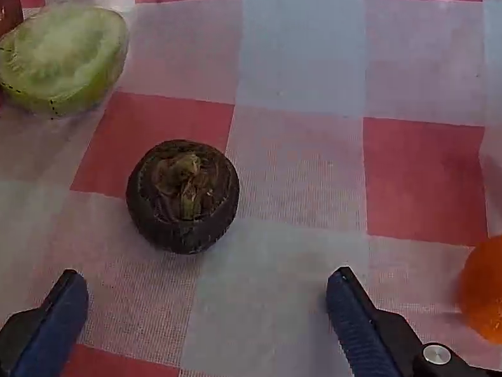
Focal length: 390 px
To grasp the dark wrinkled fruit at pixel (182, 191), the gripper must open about 36 millimeters.
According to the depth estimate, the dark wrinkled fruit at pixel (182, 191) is 120 millimeters from the camera.
